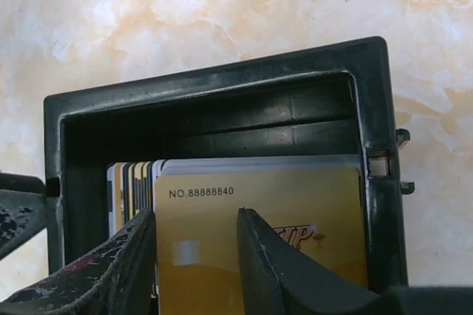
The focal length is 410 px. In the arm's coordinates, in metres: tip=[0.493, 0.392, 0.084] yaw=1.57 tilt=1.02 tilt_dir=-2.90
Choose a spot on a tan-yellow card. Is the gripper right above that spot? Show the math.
Tan-yellow card: pixel (304, 199)
Where the gripper would land: (198, 215)
Error right in the image ≈ 0.038 m
Error up in the image ≈ 0.006 m
Image right, in the arm's axes = (cos(yaw), sin(yaw)) = (cos(1.57), sin(1.57)) = (0.001, 1.000)
Image up, in the arm's axes = (-sin(yaw), cos(yaw)) = (-1.000, 0.001)
Move = error right · image right + error up · image up = 0.038 · (0.001, 1.000) + 0.006 · (-1.000, 0.001) = (-0.006, 0.038) m
Goal = tip + move = (0.493, 0.392) + (-0.006, 0.038) = (0.487, 0.430) m
Length of the move = √((-0.006)² + 0.038²) = 0.038 m
Lined up (within 0.02 m)? 0.038 ≥ 0.02, so no
